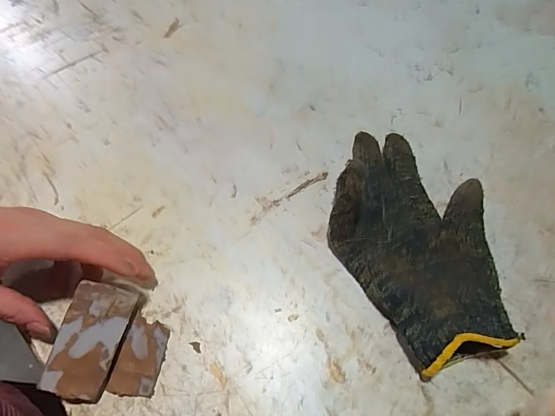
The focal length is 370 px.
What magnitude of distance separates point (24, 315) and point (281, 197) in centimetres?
20.2

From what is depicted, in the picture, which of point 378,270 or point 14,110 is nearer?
point 378,270

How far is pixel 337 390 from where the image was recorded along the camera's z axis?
9.61 inches

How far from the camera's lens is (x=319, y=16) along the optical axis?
0.461 meters

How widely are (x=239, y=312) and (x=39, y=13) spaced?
0.462 metres

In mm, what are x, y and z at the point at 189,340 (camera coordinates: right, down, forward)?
(-62, 94, 260)

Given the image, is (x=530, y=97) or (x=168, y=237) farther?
(x=530, y=97)

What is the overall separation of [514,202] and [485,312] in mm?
122

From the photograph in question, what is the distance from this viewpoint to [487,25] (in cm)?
45.3

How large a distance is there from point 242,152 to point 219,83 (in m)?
0.103

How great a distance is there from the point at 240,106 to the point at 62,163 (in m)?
0.177

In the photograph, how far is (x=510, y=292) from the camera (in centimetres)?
28.2

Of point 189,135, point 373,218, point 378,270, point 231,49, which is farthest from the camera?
point 231,49

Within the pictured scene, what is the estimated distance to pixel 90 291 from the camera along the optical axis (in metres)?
0.244

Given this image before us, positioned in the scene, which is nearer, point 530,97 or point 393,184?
point 393,184

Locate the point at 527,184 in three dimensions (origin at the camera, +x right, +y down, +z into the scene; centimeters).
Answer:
(22.7, -2.2, 33.2)

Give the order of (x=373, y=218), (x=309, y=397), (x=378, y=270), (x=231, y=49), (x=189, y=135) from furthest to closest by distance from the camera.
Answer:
(x=231, y=49) → (x=189, y=135) → (x=373, y=218) → (x=378, y=270) → (x=309, y=397)

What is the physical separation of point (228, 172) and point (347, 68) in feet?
0.631

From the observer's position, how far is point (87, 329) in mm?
238

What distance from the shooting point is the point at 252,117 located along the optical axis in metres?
0.368

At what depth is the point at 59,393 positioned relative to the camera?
22.6cm

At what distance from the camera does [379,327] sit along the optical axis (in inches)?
10.46

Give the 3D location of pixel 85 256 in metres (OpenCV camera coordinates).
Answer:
(-0.119, 0.030, 0.227)
